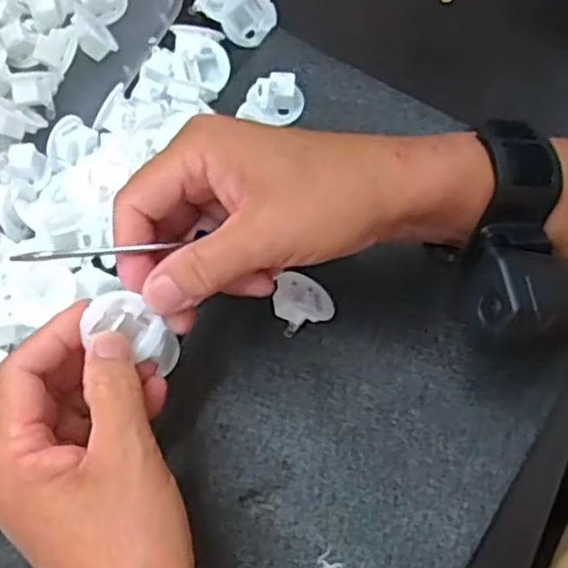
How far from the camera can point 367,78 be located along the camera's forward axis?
42.7cm

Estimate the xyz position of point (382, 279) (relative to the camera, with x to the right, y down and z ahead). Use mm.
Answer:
(53, -1, 373)

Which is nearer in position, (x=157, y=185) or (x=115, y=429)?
(x=115, y=429)

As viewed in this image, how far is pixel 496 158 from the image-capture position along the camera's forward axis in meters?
0.29

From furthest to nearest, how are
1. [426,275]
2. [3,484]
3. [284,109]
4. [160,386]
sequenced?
[284,109], [426,275], [160,386], [3,484]

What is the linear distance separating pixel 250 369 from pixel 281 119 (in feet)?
0.50

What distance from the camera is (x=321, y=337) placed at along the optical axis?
359 mm

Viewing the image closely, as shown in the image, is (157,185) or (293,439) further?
(293,439)

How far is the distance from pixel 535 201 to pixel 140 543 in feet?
0.69

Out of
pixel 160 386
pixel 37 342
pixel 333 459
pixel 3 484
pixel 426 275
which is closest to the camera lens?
pixel 3 484

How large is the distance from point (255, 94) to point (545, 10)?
0.699 feet

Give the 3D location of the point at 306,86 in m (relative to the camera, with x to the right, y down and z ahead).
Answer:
(0.014, -0.116, 0.428)

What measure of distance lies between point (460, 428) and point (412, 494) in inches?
1.62

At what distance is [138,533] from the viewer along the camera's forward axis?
0.23 metres

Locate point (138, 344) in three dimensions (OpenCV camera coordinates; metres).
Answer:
(-0.061, 0.026, 0.291)

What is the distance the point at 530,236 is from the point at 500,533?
14.6 cm

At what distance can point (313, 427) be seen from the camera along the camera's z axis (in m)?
0.34

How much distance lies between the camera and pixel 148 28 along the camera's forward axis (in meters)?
0.46

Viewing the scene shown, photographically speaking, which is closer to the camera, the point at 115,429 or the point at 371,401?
the point at 115,429

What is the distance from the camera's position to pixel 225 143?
0.905 ft

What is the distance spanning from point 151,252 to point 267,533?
14.3cm

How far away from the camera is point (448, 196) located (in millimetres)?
282

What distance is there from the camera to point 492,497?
318mm
